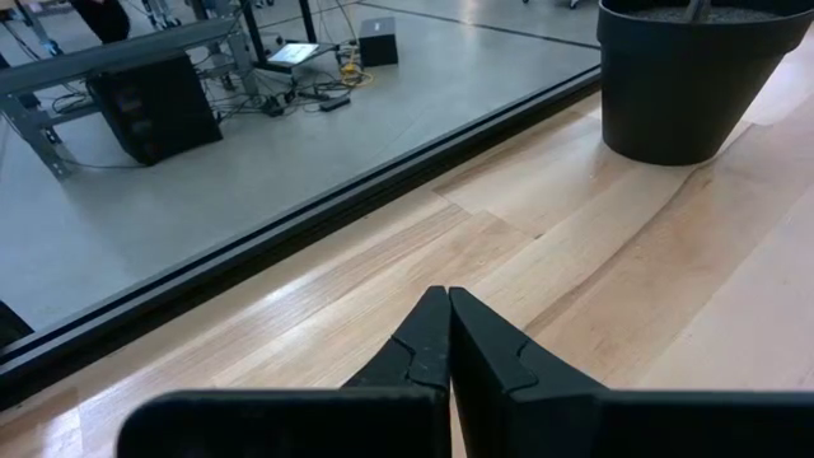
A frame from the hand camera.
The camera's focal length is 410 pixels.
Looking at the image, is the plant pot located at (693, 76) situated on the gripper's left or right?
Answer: right
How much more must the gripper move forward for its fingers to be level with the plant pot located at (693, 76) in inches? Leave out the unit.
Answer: 6.5
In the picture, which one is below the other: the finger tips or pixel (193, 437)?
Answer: pixel (193, 437)
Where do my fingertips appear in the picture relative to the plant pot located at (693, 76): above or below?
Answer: below
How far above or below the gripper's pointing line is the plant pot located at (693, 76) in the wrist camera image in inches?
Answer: up 2.3
